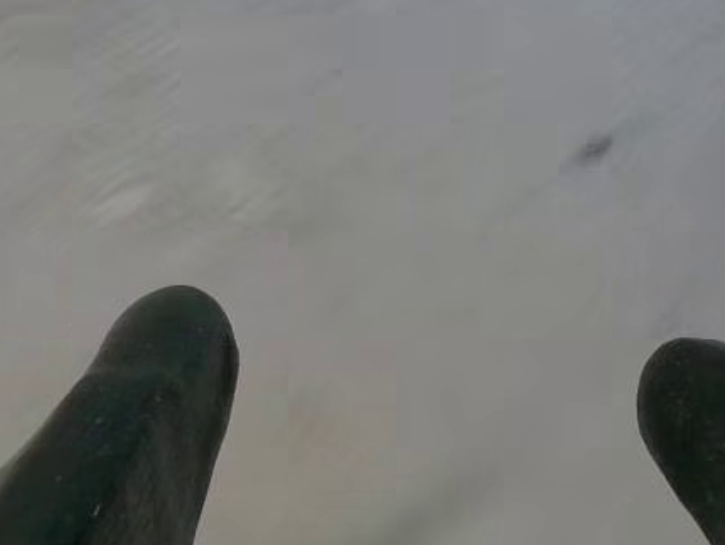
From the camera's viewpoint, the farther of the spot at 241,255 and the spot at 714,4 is the spot at 241,255.
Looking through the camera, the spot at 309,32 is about 20.6 cm away.
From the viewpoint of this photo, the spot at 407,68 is 21.1 cm away.
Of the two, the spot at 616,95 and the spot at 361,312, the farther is the spot at 361,312.
